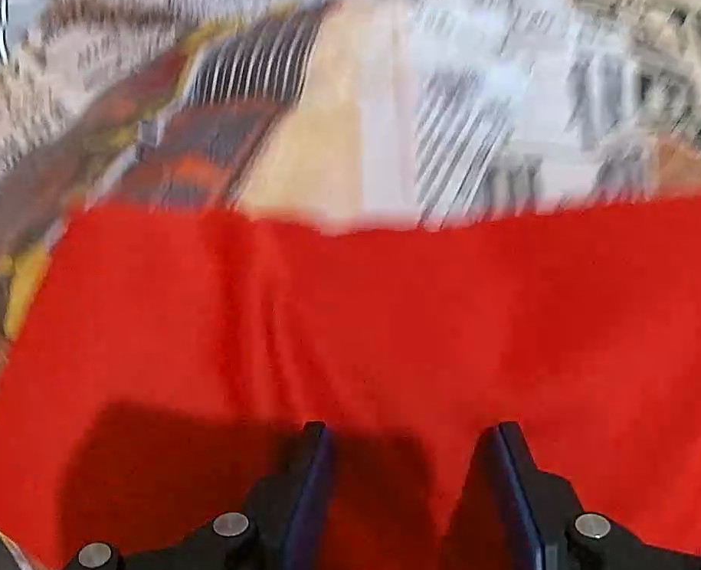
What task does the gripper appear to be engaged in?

The gripper appears to be handling or preparing to grasp a piece of red cloth.

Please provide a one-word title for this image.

Fabric

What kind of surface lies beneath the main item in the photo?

A patterned, printed cover

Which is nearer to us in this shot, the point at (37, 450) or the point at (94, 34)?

the point at (37, 450)

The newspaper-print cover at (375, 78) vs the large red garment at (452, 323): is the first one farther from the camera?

yes

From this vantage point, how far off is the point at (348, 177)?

around 20.0 cm

